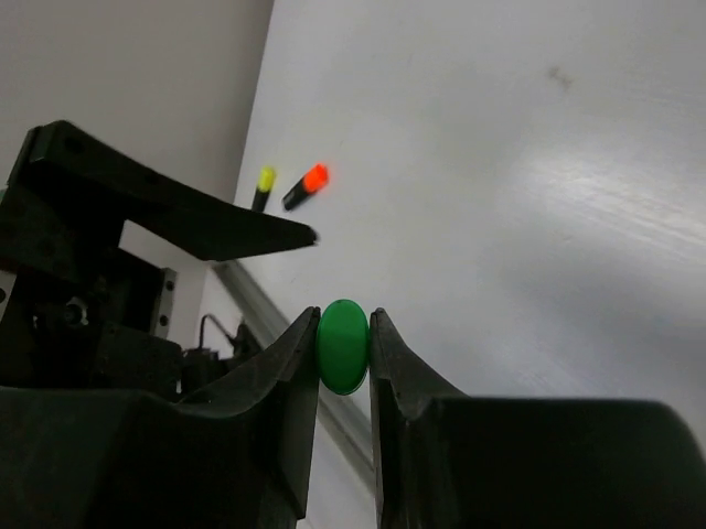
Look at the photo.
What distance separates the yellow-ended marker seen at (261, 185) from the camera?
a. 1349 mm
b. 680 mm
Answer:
b
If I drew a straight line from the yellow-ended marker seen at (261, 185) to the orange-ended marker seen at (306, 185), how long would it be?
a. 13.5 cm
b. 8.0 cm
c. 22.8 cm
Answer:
a
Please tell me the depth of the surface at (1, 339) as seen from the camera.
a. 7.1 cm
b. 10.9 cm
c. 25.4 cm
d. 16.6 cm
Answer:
d
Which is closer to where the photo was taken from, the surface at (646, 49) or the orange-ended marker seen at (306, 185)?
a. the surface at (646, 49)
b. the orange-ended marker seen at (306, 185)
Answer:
a
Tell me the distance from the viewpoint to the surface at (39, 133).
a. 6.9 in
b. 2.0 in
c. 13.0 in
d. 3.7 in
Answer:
a
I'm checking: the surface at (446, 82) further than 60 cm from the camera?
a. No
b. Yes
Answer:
a
